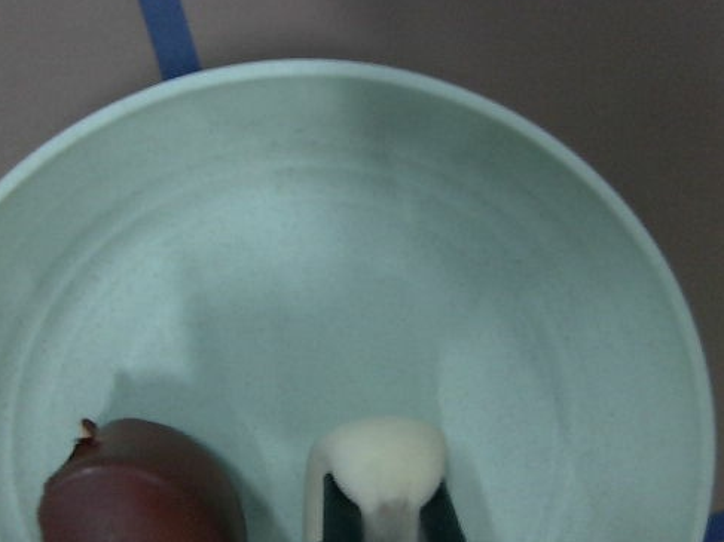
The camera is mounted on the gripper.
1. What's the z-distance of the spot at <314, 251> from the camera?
Depth: 0.177 m.
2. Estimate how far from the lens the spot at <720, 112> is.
0.187 m.
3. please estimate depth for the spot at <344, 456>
Close to 0.160 m.
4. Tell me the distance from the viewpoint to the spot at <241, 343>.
The camera is 0.178 m from the spot at <241, 343>.
